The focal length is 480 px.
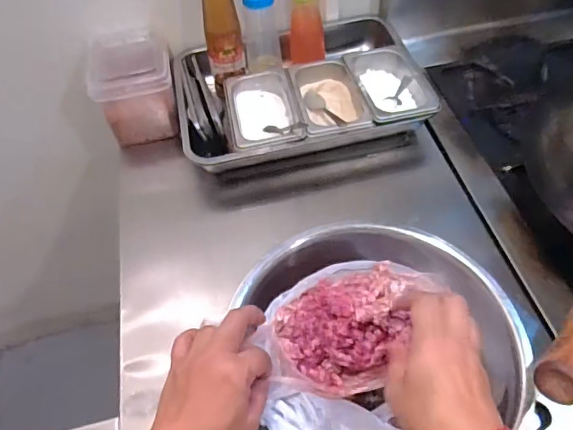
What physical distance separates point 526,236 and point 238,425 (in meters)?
0.46

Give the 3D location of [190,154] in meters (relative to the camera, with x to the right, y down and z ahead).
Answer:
(-0.142, -0.089, 0.707)

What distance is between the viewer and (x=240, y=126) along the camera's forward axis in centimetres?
75.4

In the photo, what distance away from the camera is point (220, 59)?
79.5cm

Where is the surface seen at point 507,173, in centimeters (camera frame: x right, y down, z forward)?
(32.6, -6.2, 71.4)

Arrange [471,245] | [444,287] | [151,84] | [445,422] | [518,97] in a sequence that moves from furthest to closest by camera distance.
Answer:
[518,97] > [151,84] > [471,245] > [444,287] > [445,422]

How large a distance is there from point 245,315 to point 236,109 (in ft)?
1.42

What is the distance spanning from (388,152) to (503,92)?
0.25m

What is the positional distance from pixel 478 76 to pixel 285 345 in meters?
0.65

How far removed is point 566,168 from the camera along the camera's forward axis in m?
0.65

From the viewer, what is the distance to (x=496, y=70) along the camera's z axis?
86.1 centimetres

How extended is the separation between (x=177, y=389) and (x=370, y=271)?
0.22 meters

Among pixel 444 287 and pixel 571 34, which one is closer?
pixel 444 287

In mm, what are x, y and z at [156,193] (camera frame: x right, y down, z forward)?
(-197, -32, 724)

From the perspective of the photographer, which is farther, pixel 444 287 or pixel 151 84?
pixel 151 84

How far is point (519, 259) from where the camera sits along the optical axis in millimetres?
629

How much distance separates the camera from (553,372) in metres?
0.35

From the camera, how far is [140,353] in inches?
22.93

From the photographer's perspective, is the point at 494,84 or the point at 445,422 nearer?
the point at 445,422

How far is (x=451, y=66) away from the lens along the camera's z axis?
88.7cm

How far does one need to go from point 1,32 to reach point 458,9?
1041 mm

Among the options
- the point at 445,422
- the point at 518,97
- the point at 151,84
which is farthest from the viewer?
the point at 518,97

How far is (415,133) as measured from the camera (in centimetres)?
77.2
